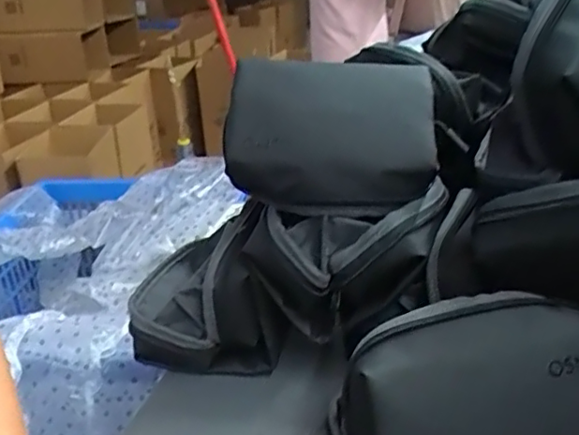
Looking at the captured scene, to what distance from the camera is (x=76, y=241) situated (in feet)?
5.68

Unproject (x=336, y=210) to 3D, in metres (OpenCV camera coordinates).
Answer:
(0.035, -0.005, 0.454)

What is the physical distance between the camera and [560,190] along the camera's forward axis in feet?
1.22

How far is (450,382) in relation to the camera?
332 millimetres

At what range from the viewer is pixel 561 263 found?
1.327 ft

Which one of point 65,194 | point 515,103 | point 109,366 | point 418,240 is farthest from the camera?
point 65,194

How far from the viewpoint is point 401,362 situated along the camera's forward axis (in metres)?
0.34

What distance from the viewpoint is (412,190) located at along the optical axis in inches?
17.60

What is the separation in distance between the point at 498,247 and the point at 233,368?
0.24 meters

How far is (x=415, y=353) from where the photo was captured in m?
0.34

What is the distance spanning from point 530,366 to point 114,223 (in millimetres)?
1602

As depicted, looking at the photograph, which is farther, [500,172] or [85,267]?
[85,267]

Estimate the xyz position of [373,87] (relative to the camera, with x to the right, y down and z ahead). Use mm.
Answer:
(67, -103, 487)

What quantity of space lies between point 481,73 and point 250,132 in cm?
28.2

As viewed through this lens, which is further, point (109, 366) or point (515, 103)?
point (109, 366)

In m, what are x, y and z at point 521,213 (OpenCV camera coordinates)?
(0.149, -0.003, 0.394)

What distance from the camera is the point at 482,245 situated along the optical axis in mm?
425

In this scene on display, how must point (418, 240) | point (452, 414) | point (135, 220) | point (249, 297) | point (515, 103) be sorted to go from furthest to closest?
1. point (135, 220)
2. point (249, 297)
3. point (418, 240)
4. point (515, 103)
5. point (452, 414)

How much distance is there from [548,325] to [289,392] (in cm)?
23.1

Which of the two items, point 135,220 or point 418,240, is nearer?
point 418,240

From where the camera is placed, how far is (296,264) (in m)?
0.46

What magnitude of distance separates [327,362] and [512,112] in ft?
0.77

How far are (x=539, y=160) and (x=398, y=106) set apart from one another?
0.12 m
